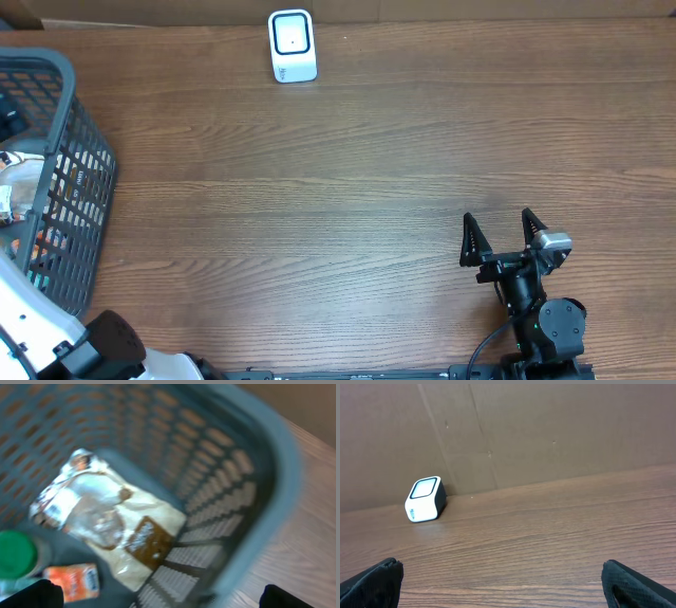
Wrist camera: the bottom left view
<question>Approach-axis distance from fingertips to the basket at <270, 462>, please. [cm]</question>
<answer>13.1 cm</answer>
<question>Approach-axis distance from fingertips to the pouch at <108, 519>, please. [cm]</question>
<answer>27.9 cm</answer>
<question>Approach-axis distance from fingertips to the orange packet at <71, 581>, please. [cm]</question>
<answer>20.4 cm</answer>
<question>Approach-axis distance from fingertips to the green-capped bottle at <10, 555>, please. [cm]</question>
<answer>19.3 cm</answer>
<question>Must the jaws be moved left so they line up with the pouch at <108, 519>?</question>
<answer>yes</answer>
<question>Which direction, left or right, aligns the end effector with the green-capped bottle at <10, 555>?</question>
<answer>left</answer>
